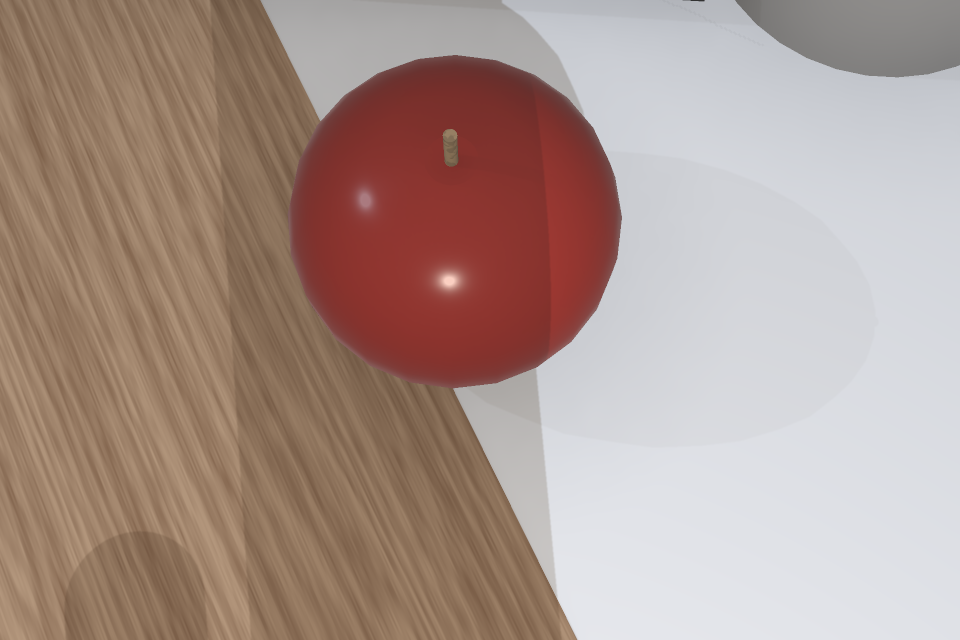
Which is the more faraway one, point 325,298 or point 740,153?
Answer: point 740,153
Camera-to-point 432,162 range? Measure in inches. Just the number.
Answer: 7.8
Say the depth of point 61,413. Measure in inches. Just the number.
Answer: 9.9
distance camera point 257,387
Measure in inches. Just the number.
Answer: 9.9
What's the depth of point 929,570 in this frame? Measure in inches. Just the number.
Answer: 9.5
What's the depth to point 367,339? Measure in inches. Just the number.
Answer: 8.3
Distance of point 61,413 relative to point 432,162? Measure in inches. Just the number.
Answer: 4.4
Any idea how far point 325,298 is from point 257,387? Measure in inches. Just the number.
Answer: 1.9
